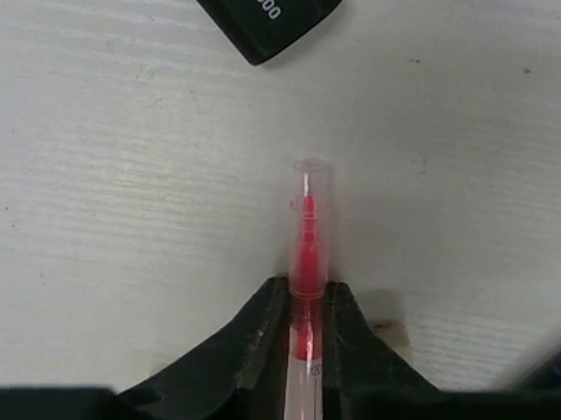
The z-distance from the camera to the point at 335,123 is 12.9 cm.
The point at 345,19 is at a depth of 11.9 cm.
Looking at the red pen at 309,220 and the point at 3,376, the camera sits closer to the red pen at 309,220.
Relative to the camera, the table at 45,191 sits at a depth of 14.4 cm.
The point at 76,135 appears at a camera distance of 13.7 cm.
